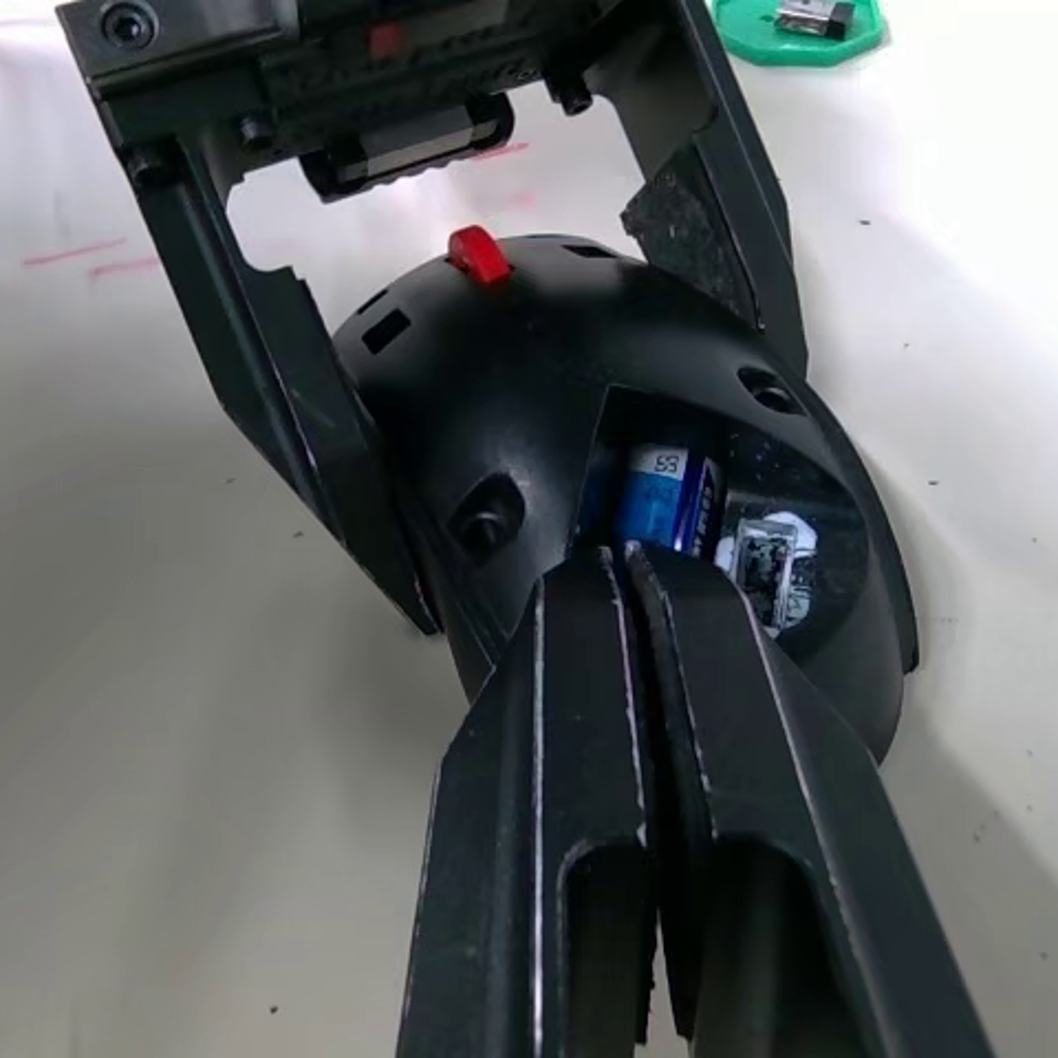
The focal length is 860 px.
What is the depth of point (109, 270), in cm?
17.5
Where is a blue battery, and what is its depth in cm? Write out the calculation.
Position in the image: (671, 501)
Endpoints: (625, 489), (716, 507)
Span in pixels = √((716 - 625)² + (507 - 489)²) = 93 px
Real span ≈ 1.1 cm
Depth = focal length × real span / span in pixels = 860 × 1.1 / 93 = 10.2 cm
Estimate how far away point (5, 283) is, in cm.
17.7
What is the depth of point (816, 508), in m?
0.11
